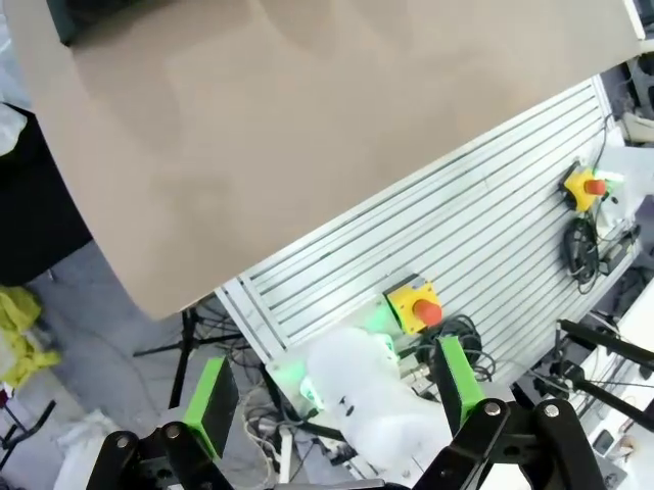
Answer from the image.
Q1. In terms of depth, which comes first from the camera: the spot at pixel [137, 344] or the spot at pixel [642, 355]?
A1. the spot at pixel [642, 355]

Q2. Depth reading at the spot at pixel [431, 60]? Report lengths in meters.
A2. 0.453 m

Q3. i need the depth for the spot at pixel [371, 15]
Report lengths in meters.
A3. 0.418 m

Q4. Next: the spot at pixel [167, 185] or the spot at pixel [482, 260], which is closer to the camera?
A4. the spot at pixel [167, 185]

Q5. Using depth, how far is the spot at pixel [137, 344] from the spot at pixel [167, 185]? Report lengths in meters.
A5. 1.139 m

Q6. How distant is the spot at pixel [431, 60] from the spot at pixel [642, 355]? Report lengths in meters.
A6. 0.596 m

